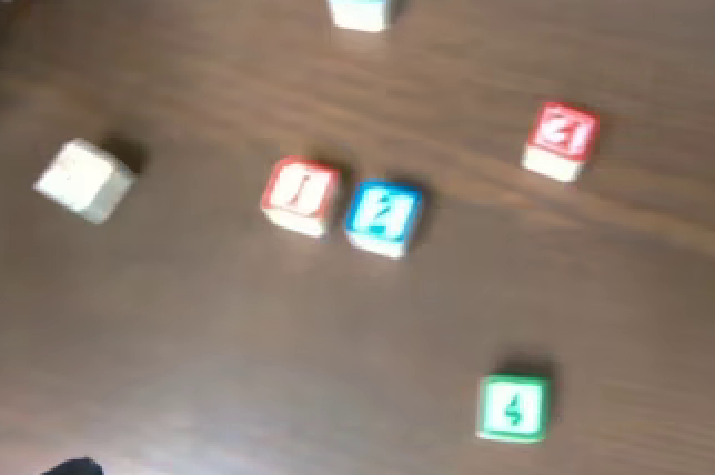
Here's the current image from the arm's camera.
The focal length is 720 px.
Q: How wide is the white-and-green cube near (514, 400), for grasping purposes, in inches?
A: 1.3
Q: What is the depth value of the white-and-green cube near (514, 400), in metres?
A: 0.355
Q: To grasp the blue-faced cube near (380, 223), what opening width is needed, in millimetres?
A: 35
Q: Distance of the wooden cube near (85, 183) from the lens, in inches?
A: 15.1
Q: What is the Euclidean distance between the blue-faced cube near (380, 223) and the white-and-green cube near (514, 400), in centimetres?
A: 11.4
